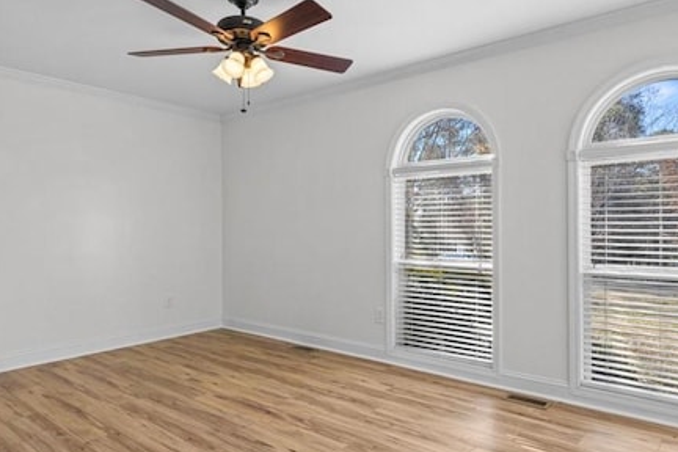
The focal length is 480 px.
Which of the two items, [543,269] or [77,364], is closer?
[543,269]

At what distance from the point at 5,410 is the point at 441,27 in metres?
3.94

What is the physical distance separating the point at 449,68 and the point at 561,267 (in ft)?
5.94

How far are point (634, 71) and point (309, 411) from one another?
305 cm

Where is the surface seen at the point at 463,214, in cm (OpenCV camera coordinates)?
(104, -10, 393)

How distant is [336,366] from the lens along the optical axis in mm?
4182

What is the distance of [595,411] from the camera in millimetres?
3103

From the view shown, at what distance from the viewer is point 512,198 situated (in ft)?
11.7

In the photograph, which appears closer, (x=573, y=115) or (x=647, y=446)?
(x=647, y=446)

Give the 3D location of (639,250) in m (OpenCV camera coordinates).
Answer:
(1.95, 0.16, 3.06)

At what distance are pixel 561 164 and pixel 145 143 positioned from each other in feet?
13.3

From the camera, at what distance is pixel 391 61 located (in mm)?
3991

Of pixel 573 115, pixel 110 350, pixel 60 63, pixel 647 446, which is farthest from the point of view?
pixel 110 350

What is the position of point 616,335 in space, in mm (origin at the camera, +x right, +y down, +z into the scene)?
(1854, 730, 3148)

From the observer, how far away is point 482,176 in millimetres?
3825

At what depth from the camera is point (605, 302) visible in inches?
126

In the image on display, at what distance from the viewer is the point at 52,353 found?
439 cm

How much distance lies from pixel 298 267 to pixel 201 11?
107 inches

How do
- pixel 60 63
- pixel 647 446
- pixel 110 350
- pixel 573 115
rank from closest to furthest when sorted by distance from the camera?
pixel 647 446, pixel 573 115, pixel 60 63, pixel 110 350

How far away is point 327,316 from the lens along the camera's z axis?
4.78m

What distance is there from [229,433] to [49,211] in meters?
2.92

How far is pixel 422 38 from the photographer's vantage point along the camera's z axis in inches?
138

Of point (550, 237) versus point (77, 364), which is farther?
point (77, 364)
